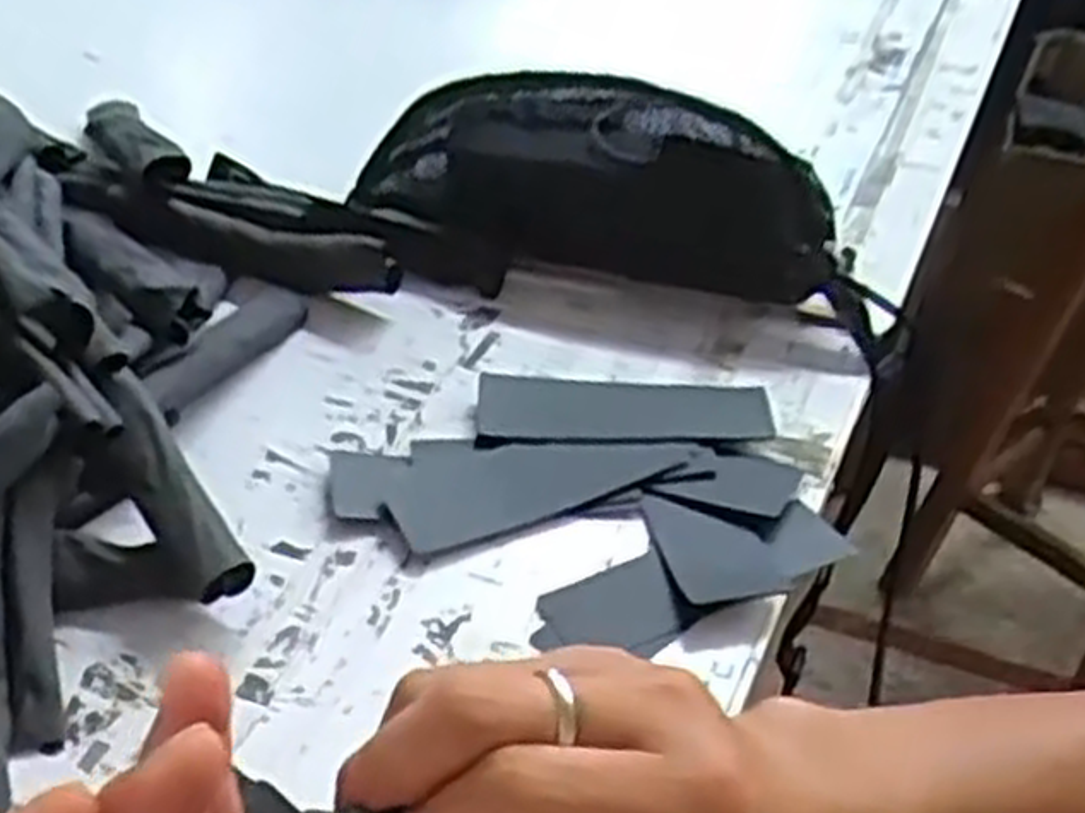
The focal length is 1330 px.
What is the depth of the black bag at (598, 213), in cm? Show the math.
Opposite edges: (371, 157), (904, 324)
Physical size ~ 31.6 cm
Size in pixels = sqrt((904 - 371)**2 + (324 - 157)**2) = 559 px
Distance from the camera = focal length * physical size / size in pixels = 1330 * 31.6 / 559 = 75.2 cm
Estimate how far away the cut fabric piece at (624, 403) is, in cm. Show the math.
Opposite edges: (474, 408), (775, 423)
Physical size ~ 15.5 cm
Size in pixels = sqrt((775 - 474)**2 + (423 - 408)**2) = 301 px
Distance from the camera = focal length * physical size / size in pixels = 1330 * 15.5 / 301 = 68.5 cm
